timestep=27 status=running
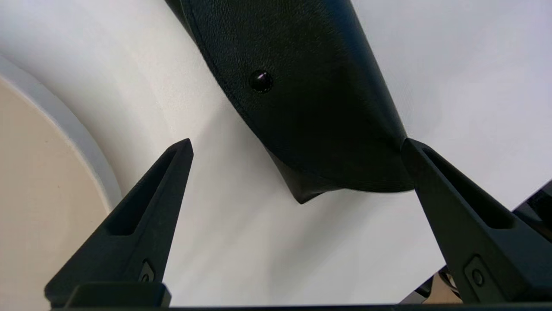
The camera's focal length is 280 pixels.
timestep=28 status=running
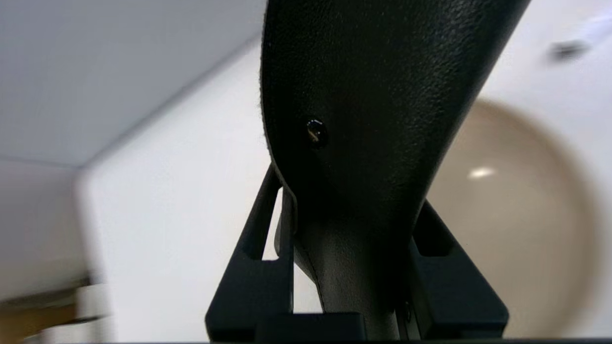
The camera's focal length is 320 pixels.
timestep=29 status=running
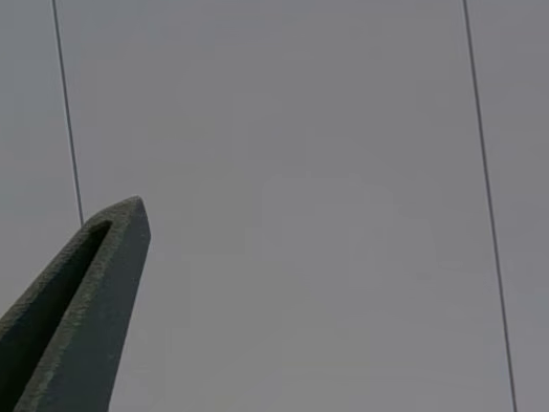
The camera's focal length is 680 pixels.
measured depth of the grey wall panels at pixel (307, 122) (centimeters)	58.8
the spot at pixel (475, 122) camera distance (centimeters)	57.6
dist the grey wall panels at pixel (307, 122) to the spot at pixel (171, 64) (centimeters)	12.5
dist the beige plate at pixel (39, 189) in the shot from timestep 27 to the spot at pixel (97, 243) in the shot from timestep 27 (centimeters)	13.6
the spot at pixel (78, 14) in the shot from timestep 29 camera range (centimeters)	60.5
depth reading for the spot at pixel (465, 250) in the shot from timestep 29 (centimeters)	57.9
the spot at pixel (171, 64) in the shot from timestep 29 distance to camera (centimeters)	59.7
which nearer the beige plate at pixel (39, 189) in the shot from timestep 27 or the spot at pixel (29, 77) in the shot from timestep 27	spot at pixel (29, 77) in the shot from timestep 27
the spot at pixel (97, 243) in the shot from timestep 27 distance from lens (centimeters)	6.9
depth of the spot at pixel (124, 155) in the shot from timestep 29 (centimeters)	60.2
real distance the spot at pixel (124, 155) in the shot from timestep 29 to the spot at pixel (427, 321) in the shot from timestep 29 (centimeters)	30.0
